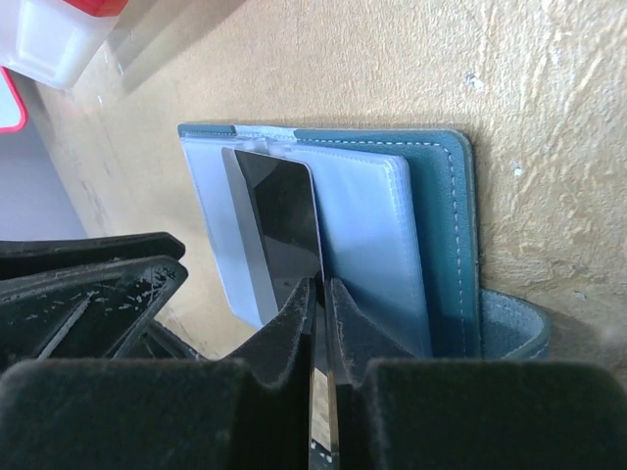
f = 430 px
Q: Which of these is closer to the viewer: the point at (555, 354) or the point at (259, 265)? Answer in a sentence.
A: That's the point at (555, 354).
Q: Please compute the straight-line distance between the point at (223, 59) and the point at (555, 354). In mm, please. Answer in a sentence.
A: I'd say 141 millimetres.
Q: Identify whichever of the point at (146, 76) and the point at (30, 126) lies farther from the camera. Answer in a sentence.
A: I'd go with the point at (30, 126).
Q: Which is nearer to the camera, would you say: the point at (223, 59) or the point at (321, 174)? Answer in a sentence.
A: The point at (321, 174) is closest.
Q: Is the point at (283, 262) more than 99 millimetres from where the picture was taken?
A: Yes
